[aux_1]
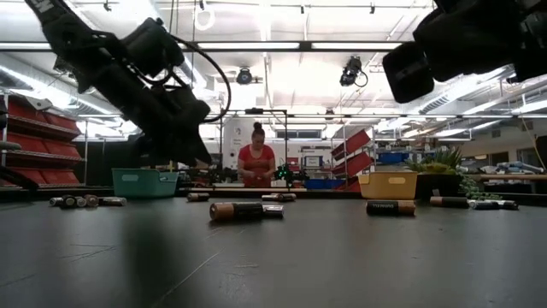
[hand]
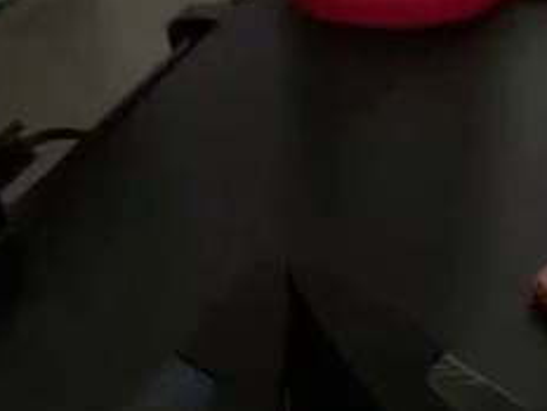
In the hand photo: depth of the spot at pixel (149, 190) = 372mm
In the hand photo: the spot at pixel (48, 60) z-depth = 499mm
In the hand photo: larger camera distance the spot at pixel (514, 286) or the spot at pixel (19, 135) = the spot at pixel (19, 135)
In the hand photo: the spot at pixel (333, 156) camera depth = 380mm
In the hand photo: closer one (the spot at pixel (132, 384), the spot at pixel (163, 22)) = the spot at pixel (132, 384)
